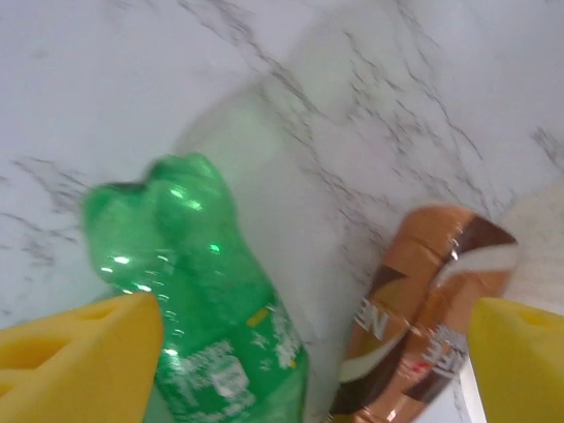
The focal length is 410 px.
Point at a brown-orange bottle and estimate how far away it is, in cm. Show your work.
Position in the image: (426, 326)
Edges: (359, 307), (464, 361)
Size in pixels = √((464 − 359)² + (361 − 307)²) = 118 px
True size ≈ 5.5 cm
Distance = focal length × true size ÷ size in pixels = 410 × 5.5 ÷ 118 = 19.1 cm
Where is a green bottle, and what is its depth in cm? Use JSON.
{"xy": [202, 306], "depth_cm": 14.9}
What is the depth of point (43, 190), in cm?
18.4
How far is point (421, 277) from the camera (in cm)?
19.0
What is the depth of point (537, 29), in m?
0.297
